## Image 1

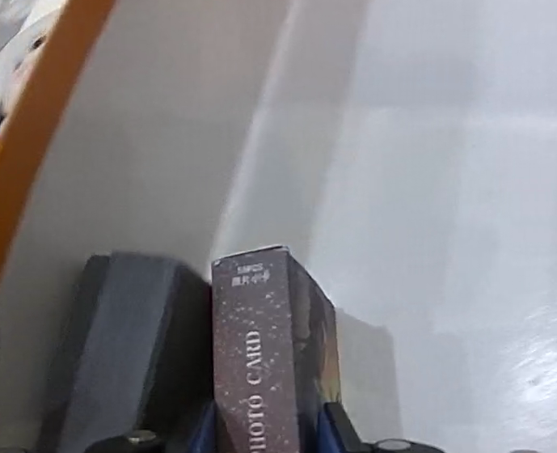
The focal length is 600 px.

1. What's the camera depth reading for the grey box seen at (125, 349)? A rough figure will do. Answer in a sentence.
The distance from the camera to the grey box seen at (125, 349) is 6in.
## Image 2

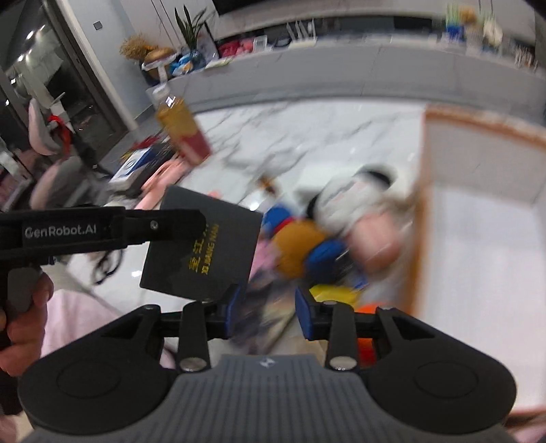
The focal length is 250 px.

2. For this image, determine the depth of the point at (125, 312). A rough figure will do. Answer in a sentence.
From the lens, the point at (125, 312) is about 13in away.
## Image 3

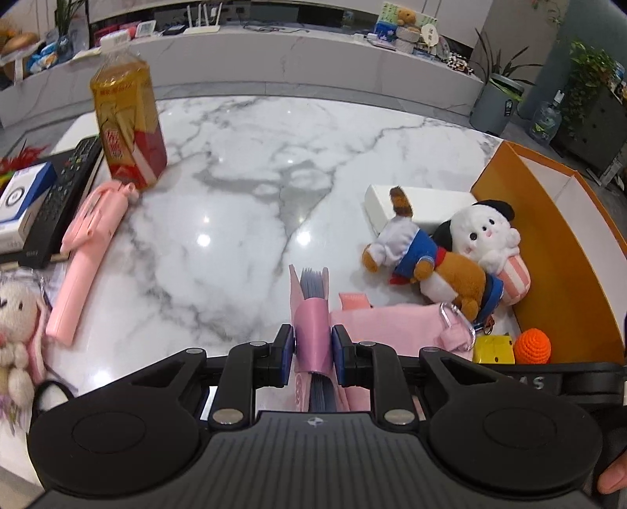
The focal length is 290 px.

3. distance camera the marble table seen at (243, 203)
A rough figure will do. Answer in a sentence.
The marble table seen at (243, 203) sits 12in from the camera.
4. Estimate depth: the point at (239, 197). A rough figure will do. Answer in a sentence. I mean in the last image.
The distance between the lens and the point at (239, 197) is 12in.
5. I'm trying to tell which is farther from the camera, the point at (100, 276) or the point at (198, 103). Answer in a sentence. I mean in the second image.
Looking at the point at (100, 276) and the point at (198, 103), the one further back is the point at (198, 103).
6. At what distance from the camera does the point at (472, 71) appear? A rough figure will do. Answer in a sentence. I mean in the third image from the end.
Looking through the camera, the point at (472, 71) is about 9in away.
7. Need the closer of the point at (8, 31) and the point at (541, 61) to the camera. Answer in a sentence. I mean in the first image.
Checking the point at (8, 31) against the point at (541, 61), the one with less depth is the point at (541, 61).
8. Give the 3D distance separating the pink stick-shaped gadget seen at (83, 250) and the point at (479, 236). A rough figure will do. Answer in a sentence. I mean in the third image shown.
Between the pink stick-shaped gadget seen at (83, 250) and the point at (479, 236), the distance is 15in.
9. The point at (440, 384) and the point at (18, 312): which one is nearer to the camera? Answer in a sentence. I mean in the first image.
Between the point at (440, 384) and the point at (18, 312), the one more in the foreground is the point at (18, 312).
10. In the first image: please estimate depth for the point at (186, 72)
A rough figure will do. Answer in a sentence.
The scene depth at the point at (186, 72) is 9in.
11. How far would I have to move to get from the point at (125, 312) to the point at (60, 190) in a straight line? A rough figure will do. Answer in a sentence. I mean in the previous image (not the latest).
In the real scene, the point at (125, 312) and the point at (60, 190) are separated by 47in, point to point.
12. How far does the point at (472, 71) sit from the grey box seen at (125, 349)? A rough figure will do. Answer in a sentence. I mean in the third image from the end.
Taking depth into account, the grey box seen at (125, 349) and the point at (472, 71) are 7in apart.
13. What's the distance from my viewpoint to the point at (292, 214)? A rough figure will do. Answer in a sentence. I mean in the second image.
From the lens, the point at (292, 214) is about 11in away.
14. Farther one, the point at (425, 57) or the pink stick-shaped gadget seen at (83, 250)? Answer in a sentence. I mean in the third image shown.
Looking at the point at (425, 57) and the pink stick-shaped gadget seen at (83, 250), the one further back is the point at (425, 57).
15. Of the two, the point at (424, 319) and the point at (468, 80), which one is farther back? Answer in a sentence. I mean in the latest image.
Between the point at (424, 319) and the point at (468, 80), the greater distance from the camera belongs to the point at (468, 80).
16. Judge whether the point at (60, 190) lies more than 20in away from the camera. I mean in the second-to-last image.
Yes
